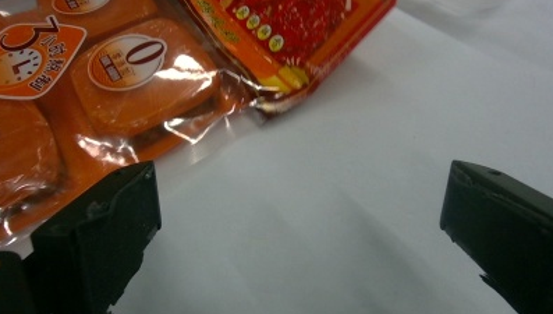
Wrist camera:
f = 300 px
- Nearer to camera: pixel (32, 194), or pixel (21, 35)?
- pixel (32, 194)
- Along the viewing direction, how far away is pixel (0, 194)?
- 11.7 cm
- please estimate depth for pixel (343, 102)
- 15.9 cm
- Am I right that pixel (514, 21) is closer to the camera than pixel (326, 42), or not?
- no
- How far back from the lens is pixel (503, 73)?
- 16.5 cm
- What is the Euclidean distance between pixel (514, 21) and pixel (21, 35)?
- 27.8 cm
